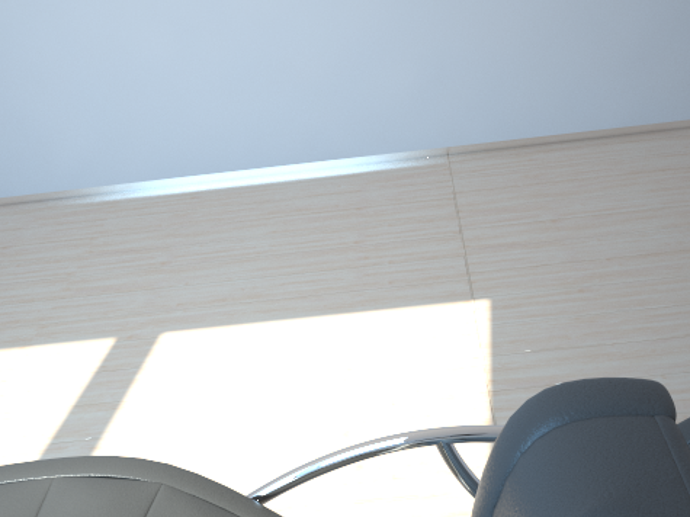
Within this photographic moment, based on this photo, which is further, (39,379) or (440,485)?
(39,379)

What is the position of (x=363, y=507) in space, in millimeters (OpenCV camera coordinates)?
(49, 663, 3528)

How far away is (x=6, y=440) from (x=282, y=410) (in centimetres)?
89

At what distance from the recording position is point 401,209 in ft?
19.0

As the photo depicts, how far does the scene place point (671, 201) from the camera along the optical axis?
5469 mm

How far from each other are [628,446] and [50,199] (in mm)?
5769

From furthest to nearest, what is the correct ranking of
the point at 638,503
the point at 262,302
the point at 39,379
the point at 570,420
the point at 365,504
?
the point at 262,302 > the point at 39,379 > the point at 365,504 > the point at 570,420 > the point at 638,503

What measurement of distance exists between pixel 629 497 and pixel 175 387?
3363 millimetres

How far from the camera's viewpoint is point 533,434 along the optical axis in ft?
4.20

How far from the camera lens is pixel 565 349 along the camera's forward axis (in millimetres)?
4274

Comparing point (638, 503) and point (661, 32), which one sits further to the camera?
point (661, 32)

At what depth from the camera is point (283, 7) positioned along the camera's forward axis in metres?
6.27

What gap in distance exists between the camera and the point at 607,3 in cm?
623

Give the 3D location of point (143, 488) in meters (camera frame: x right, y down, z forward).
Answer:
(-0.37, 0.42, 2.38)

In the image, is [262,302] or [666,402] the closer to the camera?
[666,402]

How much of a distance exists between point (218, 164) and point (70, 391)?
2.34 meters

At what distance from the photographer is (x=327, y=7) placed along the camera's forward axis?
627cm

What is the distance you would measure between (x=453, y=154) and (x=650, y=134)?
3.20ft

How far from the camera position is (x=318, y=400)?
4.15m

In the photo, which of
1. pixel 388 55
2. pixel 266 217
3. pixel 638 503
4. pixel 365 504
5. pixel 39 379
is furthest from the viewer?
pixel 388 55

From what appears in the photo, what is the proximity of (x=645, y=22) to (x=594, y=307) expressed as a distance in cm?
223

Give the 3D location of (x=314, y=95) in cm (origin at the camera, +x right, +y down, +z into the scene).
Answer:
(-15, -82, 643)

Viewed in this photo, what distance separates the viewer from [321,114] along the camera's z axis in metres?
6.46
